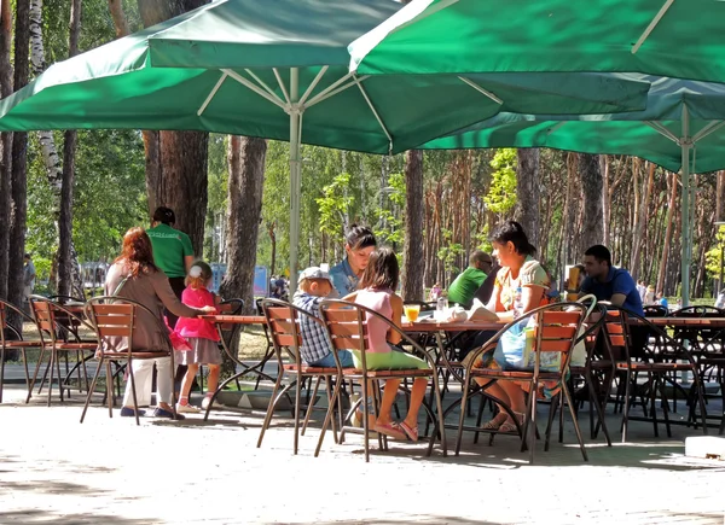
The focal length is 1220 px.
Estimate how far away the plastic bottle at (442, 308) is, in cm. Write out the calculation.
Endpoints: (442, 295), (441, 321)
Physical span ≈ 18.5 cm
Span in the image = √((442 - 441)² + (321 - 295)²) = 26 px
Distance from the camera = focal length × physical span / span in the image = 1220 × 18.5 / 26 = 868.1 cm
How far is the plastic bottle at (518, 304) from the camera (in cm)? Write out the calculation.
Endpoints: (518, 286), (518, 317)
Physical span ≈ 21.2 cm
Span in the image = 317 - 286 = 31 px
Distance from the camera = focal length × physical span / span in the image = 1220 × 21.2 / 31 = 834.3 cm
